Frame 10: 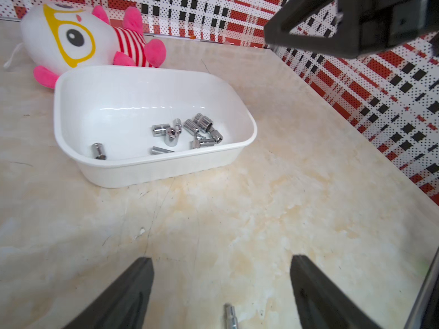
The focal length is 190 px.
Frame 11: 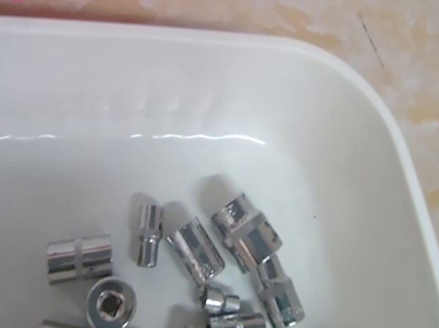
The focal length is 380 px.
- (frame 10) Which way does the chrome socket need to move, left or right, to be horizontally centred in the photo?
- Right.
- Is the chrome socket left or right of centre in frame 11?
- Left.
